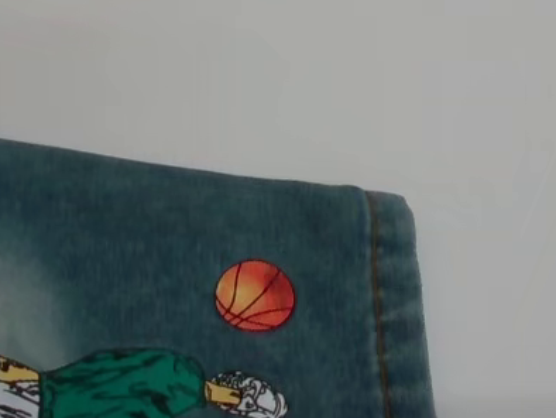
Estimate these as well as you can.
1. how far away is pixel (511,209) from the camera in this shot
12.8 in
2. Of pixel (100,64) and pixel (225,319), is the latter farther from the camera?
no
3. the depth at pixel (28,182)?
11.9 in
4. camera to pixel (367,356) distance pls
10.9 in
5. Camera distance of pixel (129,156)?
12.8 in
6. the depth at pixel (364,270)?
11.6 in
